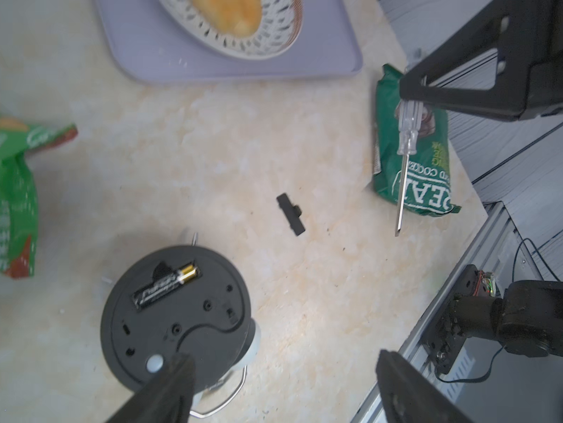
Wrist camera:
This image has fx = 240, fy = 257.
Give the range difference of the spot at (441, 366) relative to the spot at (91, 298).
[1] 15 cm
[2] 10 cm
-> 1
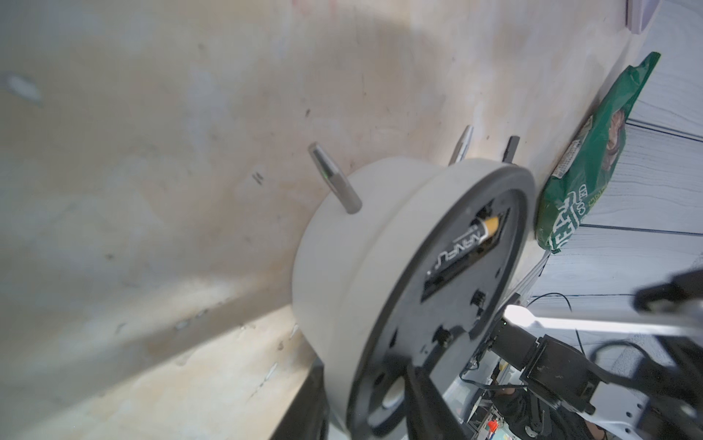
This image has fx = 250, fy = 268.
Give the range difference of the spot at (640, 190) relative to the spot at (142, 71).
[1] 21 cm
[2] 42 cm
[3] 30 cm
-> 2
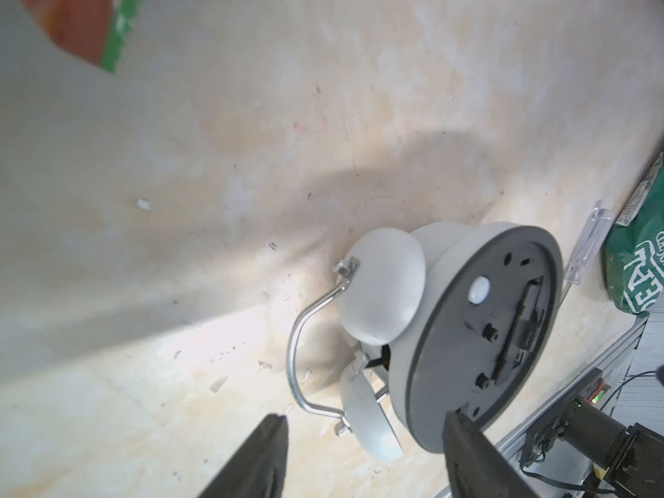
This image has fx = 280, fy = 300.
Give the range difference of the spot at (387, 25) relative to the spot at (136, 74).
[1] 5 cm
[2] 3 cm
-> 2
